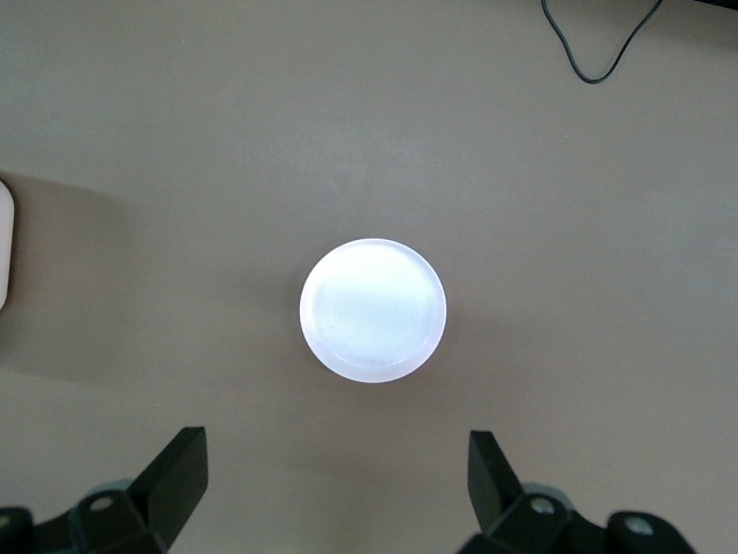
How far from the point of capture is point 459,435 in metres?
0.60

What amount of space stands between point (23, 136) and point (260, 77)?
12.12 inches

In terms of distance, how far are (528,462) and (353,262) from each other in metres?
0.36

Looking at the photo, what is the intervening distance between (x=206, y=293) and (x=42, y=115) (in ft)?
0.98

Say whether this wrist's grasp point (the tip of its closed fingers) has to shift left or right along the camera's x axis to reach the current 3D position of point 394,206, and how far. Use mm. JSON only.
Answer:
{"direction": "right", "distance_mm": 40}

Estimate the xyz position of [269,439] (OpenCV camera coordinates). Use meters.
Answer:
(-0.139, 0.216, 0.600)

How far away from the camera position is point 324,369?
0.59 m

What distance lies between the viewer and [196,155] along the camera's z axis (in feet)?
1.82

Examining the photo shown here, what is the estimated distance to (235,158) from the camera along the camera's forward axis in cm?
55.6

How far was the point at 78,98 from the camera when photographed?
0.55 metres

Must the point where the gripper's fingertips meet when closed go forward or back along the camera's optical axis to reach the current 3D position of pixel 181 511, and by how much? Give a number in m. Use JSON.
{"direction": "back", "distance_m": 0.033}

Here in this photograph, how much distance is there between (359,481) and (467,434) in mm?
161

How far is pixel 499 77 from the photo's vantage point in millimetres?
540

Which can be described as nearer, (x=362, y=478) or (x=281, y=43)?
(x=281, y=43)

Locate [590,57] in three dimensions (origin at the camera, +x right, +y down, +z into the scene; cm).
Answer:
(26.5, -26.9, 53.6)

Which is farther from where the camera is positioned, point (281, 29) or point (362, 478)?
point (362, 478)

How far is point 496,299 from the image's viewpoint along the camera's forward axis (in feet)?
1.88

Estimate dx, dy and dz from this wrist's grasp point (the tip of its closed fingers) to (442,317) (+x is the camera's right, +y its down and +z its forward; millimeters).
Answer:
(99, -11, 397)

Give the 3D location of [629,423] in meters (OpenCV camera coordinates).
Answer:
(0.344, 0.193, 0.592)

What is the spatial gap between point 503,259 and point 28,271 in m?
0.61

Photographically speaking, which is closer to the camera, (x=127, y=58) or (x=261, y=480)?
(x=127, y=58)

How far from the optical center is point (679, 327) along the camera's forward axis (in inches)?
22.65

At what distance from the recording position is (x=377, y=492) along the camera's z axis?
608 mm

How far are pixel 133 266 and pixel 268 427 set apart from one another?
0.28 m

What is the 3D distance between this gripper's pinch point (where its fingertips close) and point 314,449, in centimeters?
47.5
